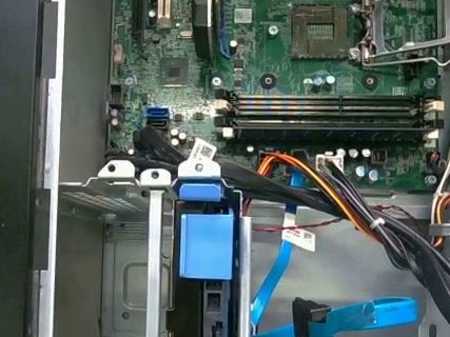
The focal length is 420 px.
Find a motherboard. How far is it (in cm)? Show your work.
Pixel: (238, 59)
Endpoints: (111, 80), (438, 80)
Apparent span = 438 - 111 = 327 px
Physical span: about 24.3 cm
Distance = focal length * physical span / apparent span = 420 * 24.3 / 327 = 31.2 cm
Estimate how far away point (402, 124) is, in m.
0.30
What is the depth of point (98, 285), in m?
0.31
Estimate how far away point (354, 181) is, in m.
0.30
